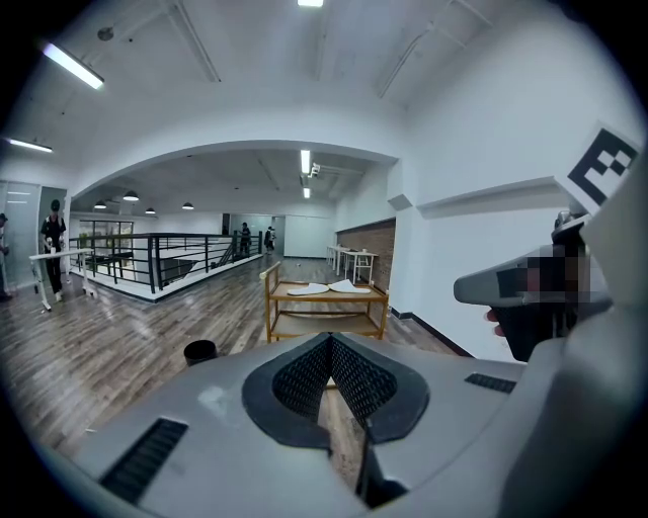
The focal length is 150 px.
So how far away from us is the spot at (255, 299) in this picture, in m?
2.23

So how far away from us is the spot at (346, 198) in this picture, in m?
5.18

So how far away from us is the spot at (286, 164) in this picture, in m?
3.98

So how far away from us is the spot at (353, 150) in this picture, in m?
1.67

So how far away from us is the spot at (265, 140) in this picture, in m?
1.48

